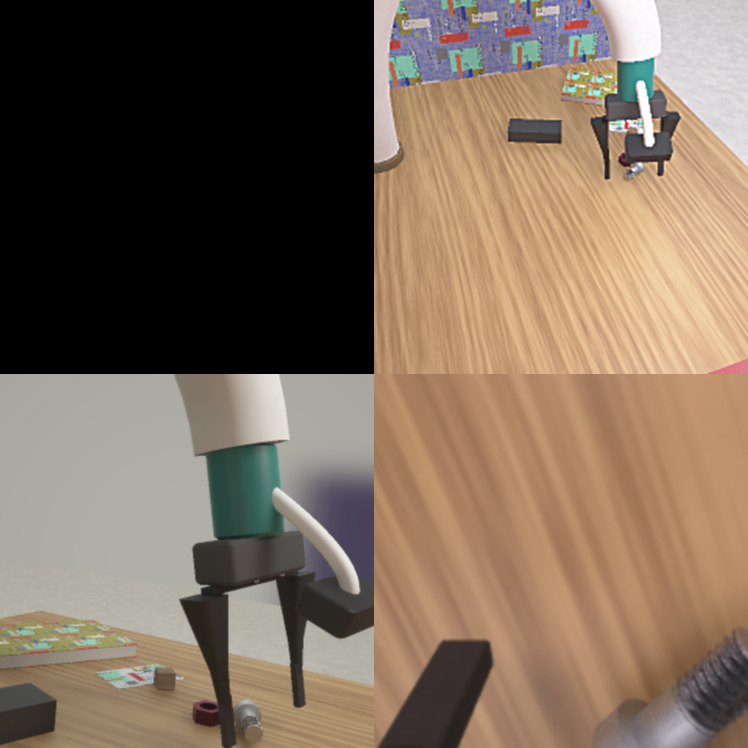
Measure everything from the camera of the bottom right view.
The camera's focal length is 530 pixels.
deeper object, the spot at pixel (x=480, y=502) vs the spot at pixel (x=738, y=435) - The spot at pixel (x=480, y=502).
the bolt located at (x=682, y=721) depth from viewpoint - 114mm.
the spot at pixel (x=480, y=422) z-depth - 127mm.
